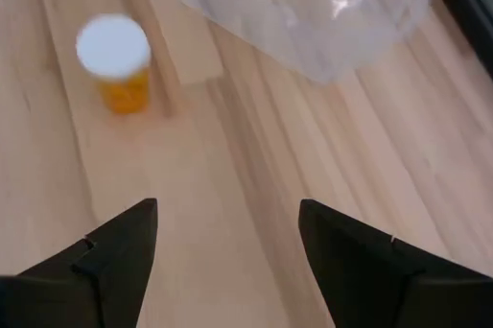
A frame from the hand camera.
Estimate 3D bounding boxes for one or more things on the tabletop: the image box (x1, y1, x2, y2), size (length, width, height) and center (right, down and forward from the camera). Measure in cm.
small yellow object: [76, 14, 152, 114]; [4.5, 4.3, 6.6]; [-9.2, -6.7, 21.7] cm

